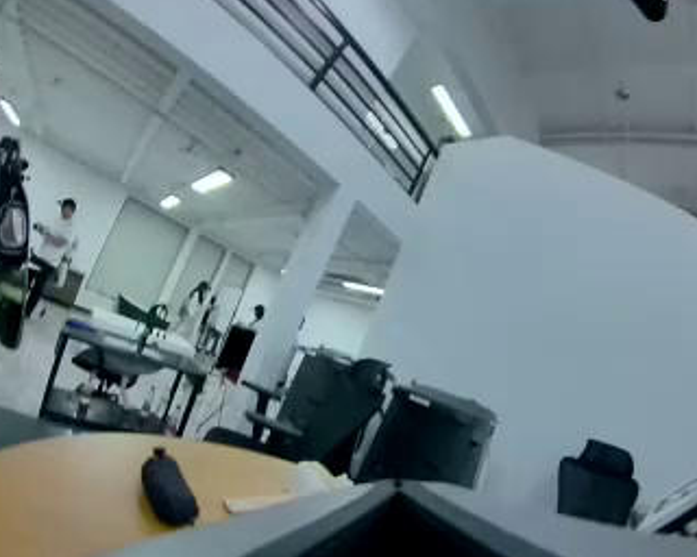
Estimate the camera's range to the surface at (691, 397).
Approx. 1190mm.

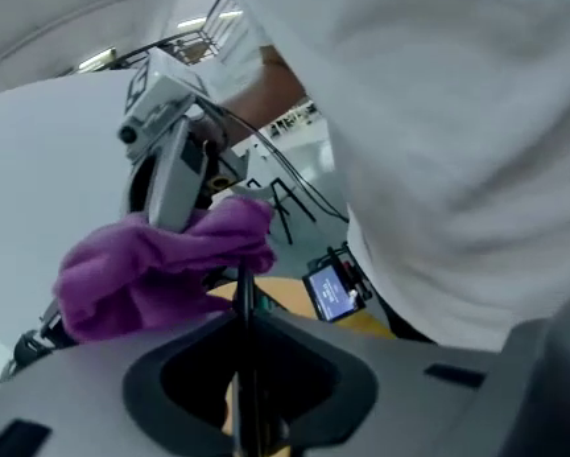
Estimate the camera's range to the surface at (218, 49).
Approx. 3499mm.

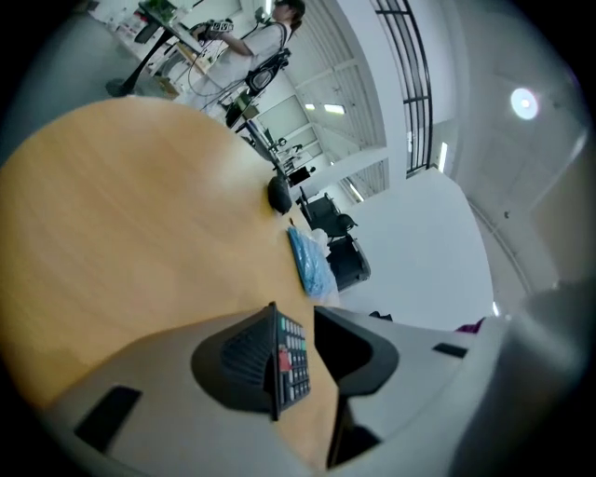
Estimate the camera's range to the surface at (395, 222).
Approx. 2125mm.

